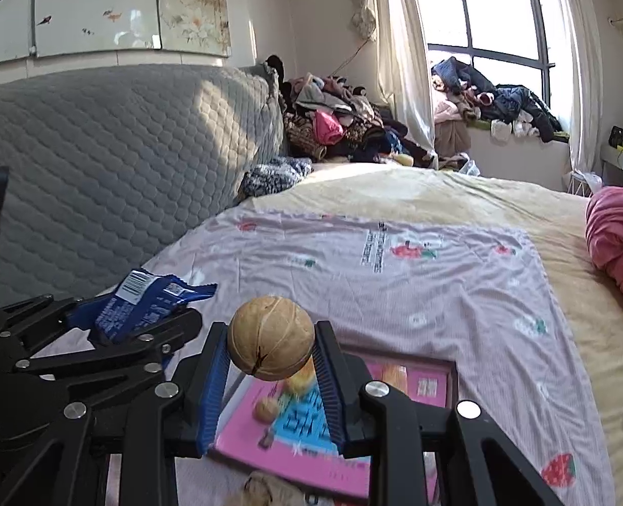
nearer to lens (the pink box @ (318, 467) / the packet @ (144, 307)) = the packet
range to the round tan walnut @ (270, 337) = 103 mm
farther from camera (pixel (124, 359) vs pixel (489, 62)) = pixel (489, 62)
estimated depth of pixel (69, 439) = 47 mm
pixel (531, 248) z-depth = 716 mm
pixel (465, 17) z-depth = 2236 mm
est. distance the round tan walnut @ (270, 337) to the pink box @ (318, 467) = 315 mm
